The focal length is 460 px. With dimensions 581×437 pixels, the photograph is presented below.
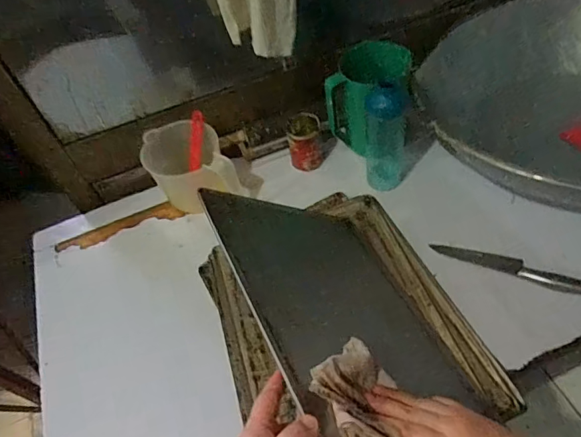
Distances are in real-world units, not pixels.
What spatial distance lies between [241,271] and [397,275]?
314mm

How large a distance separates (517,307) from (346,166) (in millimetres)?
428

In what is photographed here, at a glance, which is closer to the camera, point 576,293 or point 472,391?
point 472,391

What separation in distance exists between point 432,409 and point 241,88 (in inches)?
28.63

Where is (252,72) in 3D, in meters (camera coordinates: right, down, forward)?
(-0.079, -0.306, 0.952)

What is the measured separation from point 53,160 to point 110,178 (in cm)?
11.3

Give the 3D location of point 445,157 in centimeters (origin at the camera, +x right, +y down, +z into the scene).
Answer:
(31.1, -12.2, 91.5)

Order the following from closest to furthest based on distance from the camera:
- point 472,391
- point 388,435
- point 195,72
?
1. point 388,435
2. point 472,391
3. point 195,72

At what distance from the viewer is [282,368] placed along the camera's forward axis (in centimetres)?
46.3

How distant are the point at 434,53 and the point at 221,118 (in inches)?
19.23

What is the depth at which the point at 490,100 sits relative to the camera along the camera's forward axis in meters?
1.02

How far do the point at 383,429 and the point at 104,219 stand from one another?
80.0cm

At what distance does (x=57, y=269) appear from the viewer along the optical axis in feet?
2.96

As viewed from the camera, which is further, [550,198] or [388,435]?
[550,198]

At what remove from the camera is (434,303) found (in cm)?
73.5

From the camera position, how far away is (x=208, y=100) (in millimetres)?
964

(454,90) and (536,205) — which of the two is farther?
(454,90)

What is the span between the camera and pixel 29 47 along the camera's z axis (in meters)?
0.80

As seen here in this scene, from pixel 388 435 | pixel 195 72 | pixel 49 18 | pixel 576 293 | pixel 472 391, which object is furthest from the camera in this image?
pixel 195 72

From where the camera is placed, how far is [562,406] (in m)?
1.25

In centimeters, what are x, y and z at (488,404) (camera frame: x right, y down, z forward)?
(27.2, 25.4, 62.4)

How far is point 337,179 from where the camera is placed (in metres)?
0.96

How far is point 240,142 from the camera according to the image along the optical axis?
99.6cm
